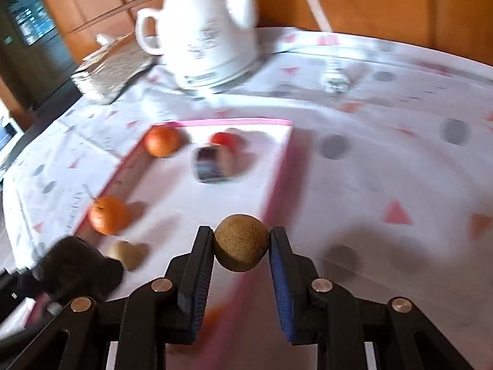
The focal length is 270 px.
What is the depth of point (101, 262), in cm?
12.2
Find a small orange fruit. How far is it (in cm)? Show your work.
Position in the image: (162, 139)
Opposite edges: (163, 125), (163, 157)
Size in pixels = 157 - 125 = 32 px
Real size: about 3.8 cm
Depth = focal length * real size / size in pixels = 270 * 3.8 / 32 = 32.1 cm
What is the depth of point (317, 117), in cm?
27.4
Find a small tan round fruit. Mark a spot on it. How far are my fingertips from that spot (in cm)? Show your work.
Where the fingertips would meet: pixel (242, 235), depth: about 12.9 cm
Small tan round fruit: pixel (242, 240), depth: about 10.6 cm
Forward = object depth - fingertip depth = 10.6 - 12.9 = -2.3 cm
Right of the fingertips: about 0.0 cm
Down from the fingertips: about -0.5 cm
Straight-line distance = sqrt(forward^2 + right^2 + down^2) = sqrt((-2.3)^2 + 0.0^2 + (-0.5)^2) = 2.4 cm
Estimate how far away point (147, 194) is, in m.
0.284
